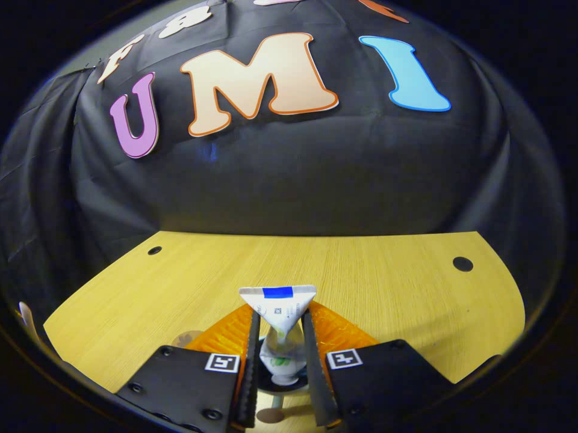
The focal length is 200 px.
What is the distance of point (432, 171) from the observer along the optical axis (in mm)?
365

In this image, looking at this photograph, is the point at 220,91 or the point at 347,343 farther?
the point at 220,91

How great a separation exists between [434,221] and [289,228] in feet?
1.337

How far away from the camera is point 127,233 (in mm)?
626

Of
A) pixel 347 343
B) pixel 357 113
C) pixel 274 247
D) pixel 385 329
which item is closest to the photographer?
pixel 347 343

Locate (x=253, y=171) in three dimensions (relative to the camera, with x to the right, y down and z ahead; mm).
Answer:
(-87, -128, 460)

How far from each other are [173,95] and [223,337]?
0.634 m

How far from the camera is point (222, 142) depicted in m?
0.438

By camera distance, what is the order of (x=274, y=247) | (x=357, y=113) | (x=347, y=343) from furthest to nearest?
(x=274, y=247) > (x=357, y=113) > (x=347, y=343)

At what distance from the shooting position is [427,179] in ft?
1.236

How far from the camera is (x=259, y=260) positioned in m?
0.432

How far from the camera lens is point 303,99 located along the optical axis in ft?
1.189

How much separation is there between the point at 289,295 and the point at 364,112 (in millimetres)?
434

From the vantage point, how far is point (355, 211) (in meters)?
0.458

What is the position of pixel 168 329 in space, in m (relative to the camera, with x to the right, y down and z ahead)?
(-0.206, 0.223, 0.230)

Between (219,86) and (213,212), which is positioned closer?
(219,86)

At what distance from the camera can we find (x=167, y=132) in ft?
1.430

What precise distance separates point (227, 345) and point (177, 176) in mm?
569

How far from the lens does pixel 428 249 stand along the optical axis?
14.31 inches

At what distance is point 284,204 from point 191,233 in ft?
1.195

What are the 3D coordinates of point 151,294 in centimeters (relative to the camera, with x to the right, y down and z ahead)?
(-30.3, 19.5, 31.5)

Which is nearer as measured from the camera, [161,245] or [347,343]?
[347,343]

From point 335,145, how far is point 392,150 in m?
0.135
